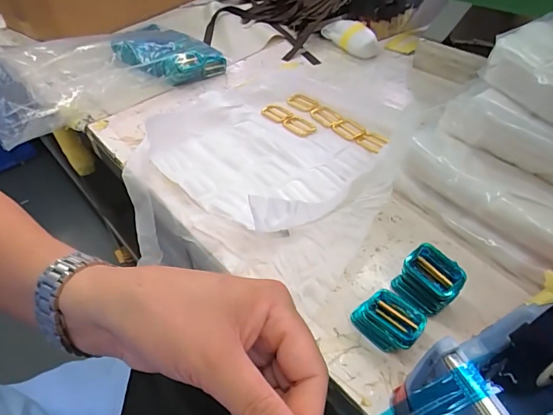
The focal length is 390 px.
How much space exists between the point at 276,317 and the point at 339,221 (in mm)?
187

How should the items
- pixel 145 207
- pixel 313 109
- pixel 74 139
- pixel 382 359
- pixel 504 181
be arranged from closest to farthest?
pixel 382 359 < pixel 504 181 < pixel 145 207 < pixel 313 109 < pixel 74 139

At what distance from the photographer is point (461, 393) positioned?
0.692ft

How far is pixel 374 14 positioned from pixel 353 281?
0.535m

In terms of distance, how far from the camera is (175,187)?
465mm

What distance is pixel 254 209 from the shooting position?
14.92 inches

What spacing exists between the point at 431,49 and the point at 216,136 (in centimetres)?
36.4

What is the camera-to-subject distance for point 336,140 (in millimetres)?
516

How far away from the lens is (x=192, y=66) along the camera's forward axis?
2.073 ft

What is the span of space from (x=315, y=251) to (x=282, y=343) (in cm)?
15.8

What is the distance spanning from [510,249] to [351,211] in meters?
0.145

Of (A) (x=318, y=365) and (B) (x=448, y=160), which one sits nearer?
(A) (x=318, y=365)

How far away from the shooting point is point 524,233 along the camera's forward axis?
1.089 ft

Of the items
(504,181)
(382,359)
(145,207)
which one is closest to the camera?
(382,359)

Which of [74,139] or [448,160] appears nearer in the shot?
[448,160]

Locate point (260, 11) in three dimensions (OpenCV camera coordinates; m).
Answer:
(-0.035, -0.428, 0.856)

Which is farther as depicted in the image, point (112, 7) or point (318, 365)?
point (112, 7)

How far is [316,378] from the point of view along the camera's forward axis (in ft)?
0.710

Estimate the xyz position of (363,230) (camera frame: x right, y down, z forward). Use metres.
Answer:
(0.084, 0.022, 0.379)

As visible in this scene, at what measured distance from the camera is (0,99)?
24.75 inches

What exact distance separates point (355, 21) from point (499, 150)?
1.434 ft

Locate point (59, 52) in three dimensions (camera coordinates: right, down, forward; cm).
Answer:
(-30.8, -22.1, 56.0)

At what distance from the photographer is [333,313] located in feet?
1.124
